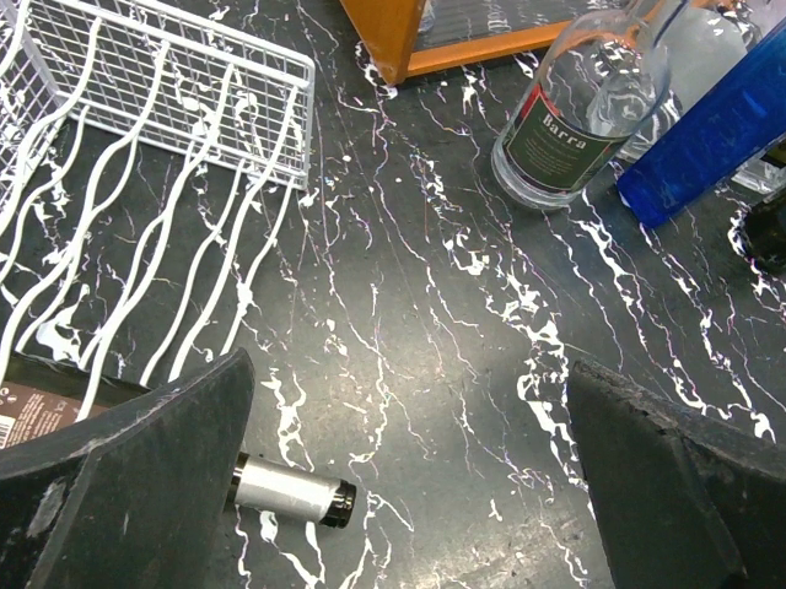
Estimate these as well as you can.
Prompt: Is the wine bottle located at 35,410 leftward or rightward of the gripper?
Response: left

Prompt: How far does the TCP still need to travel forward to reach the level of the wine bottle located at 35,410 (mm)? Number only.
Response: 49

